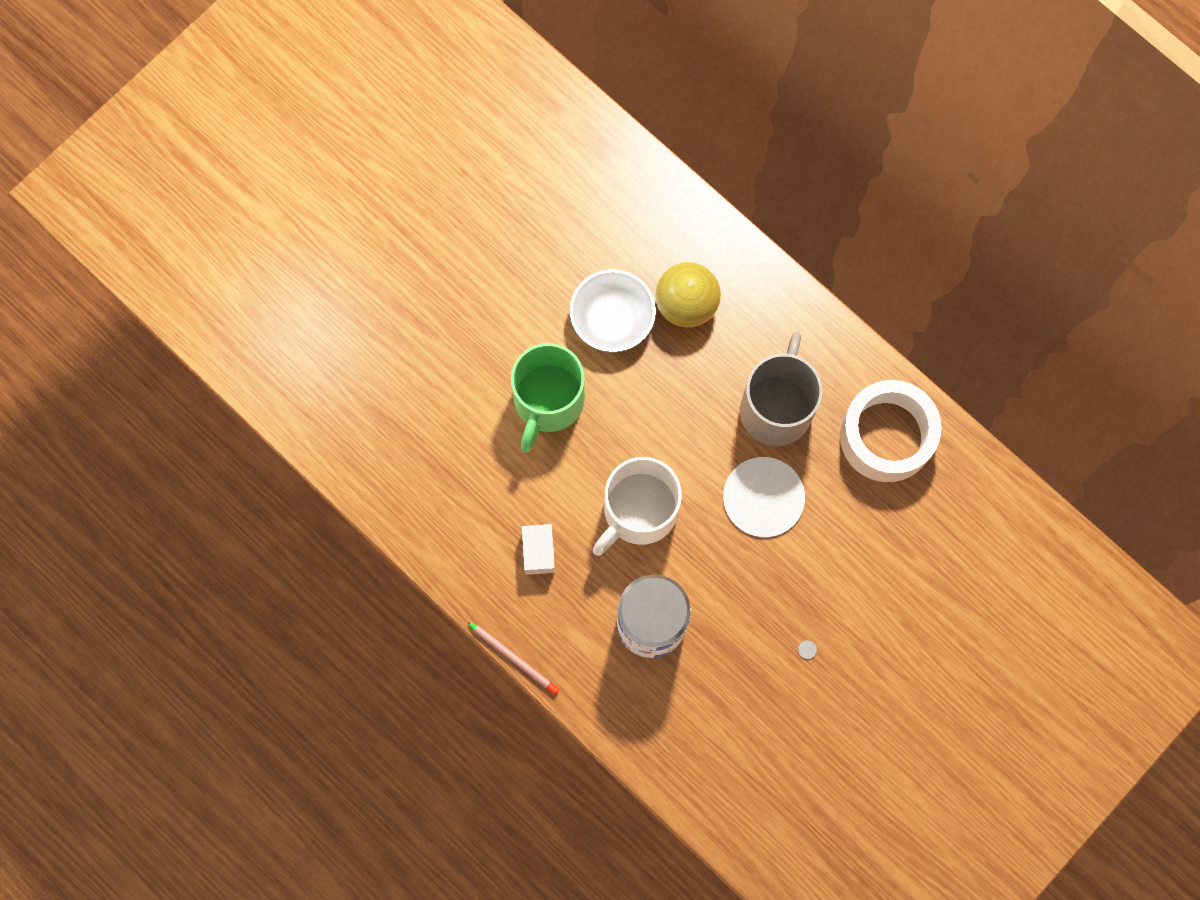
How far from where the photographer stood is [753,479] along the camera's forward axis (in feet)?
6.564

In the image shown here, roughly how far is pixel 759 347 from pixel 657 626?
0.363 metres

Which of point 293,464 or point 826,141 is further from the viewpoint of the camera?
point 826,141

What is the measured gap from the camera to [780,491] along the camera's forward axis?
199.8 cm

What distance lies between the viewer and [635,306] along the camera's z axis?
2.042 meters

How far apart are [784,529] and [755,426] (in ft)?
0.387

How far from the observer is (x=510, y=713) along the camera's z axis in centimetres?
285.3

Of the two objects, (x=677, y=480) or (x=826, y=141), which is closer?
(x=677, y=480)

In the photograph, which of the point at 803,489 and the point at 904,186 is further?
the point at 904,186

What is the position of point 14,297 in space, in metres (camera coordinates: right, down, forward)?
(-0.957, -0.249, 2.999)

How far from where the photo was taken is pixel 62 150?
82.15 inches

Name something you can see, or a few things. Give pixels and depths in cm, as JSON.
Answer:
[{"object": "mug", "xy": [640, 503], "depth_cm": 199.4}, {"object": "can", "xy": [653, 615], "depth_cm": 186.1}]

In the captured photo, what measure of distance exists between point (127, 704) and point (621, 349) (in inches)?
49.03

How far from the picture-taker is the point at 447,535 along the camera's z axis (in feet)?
6.529

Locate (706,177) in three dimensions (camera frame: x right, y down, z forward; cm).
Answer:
(16.1, -41.2, 277.5)

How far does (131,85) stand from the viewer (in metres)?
2.104

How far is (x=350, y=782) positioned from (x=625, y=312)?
111.0 centimetres

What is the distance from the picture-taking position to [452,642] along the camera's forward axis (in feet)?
9.438
